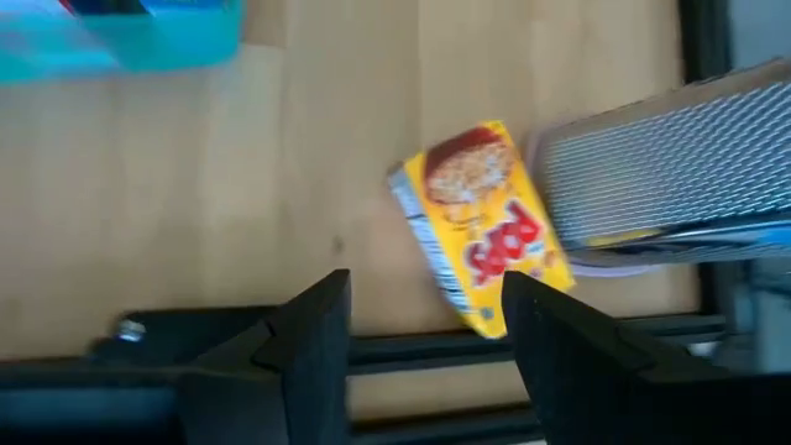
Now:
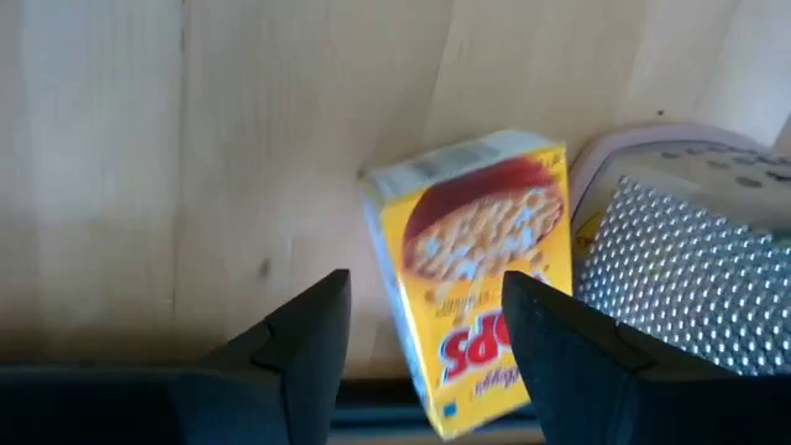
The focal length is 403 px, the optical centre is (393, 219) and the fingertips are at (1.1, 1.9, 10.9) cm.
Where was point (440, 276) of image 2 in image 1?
[450, 203]
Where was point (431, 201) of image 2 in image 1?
[432, 156]
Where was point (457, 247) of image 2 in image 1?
[455, 183]
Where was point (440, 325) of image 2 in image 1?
[459, 238]
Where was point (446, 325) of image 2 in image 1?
[464, 238]
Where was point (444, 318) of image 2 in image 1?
[460, 232]
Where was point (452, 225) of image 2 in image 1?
[448, 168]
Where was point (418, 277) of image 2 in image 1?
[436, 205]
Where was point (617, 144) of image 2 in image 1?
[542, 131]
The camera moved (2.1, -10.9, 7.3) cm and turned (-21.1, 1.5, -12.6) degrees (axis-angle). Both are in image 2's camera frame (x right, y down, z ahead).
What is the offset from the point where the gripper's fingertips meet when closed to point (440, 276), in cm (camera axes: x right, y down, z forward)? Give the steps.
In image 1: (450, 203)
Lens distortion: small
Without the rotation = (450, 203) rotated by (21.1, -1.5, 12.6) degrees = (463, 60)
Parallax in y = 60 - 276 = -216 px
Pixels from centre = 60 - 219 = -159 px
Depth = (focal length · move down - pixels from centre · move ahead) / parallax = (403 · (-10.9) - (-159) · 7.3) / (-216) = (-4392.7 - (-1160.7)) / (-216) = -3232 / (-216) = 15.0 cm
Right of the camera = (x - centre x) · depth / focal length = (440 - 393) · 15.0 / 403 = 1.7 cm
Down from the camera = (y - centre y) · depth / focal length = (276 - 219) · 15.0 / 403 = 2.1 cm
Offset = (right, down, depth) - fingertips = (1.7, 2.1, 15.0) - (1.1, 1.9, 10.9) = (0.6, 0.2, 4.1) cm
Would closing now pinch that exact spot? no
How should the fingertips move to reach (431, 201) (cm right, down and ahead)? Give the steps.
In image 1: (432, 156)
Lens distortion: small
Without the rotation = (432, 156) rotated by (21.1, -1.5, 12.6) degrees = (458, -1)
Parallax in y = -1 - 201 = -202 px
Pixels from centre = -1 - 219 = -220 px
Depth = (focal length · move down - pixels from centre · move ahead) / parallax = (403 · (-10.9) - (-220) · 7.3) / (-202) = (-4392.7 - (-1606)) / (-202) = -2786.7 / (-202) = 13.8 cm
Right of the camera = (x - centre x) · depth / focal length = (431 - 393) · 13.8 / 403 = 1.3 cm
Down from the camera = (y - centre y) · depth / focal length = (201 - 219) · 13.8 / 403 = -0.6 cm
Offset = (right, down, depth) - fingertips = (1.3, -0.6, 13.8) - (1.1, 1.9, 10.9) = (0.2, -2.5, 2.9) cm
Would closing now pinch that exact spot? no
